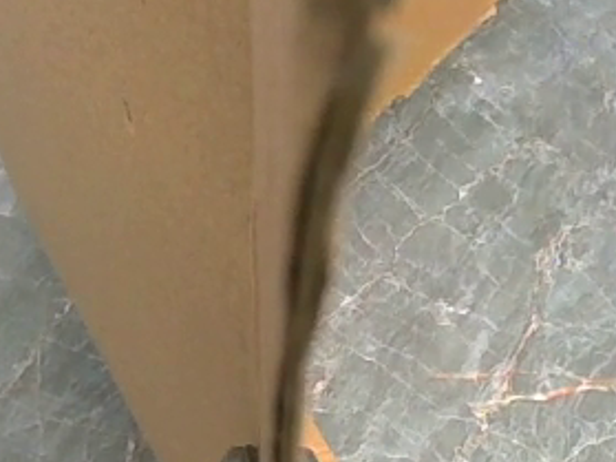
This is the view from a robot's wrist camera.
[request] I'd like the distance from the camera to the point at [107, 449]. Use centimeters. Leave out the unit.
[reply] 29.9
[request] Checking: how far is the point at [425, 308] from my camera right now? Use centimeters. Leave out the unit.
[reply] 34.7
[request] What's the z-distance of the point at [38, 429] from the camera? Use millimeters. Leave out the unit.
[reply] 298
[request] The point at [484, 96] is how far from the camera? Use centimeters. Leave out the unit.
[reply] 40.0
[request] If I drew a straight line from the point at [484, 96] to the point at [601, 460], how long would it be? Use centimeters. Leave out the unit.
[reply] 15.5
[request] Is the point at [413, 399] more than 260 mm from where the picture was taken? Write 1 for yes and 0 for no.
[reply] 1
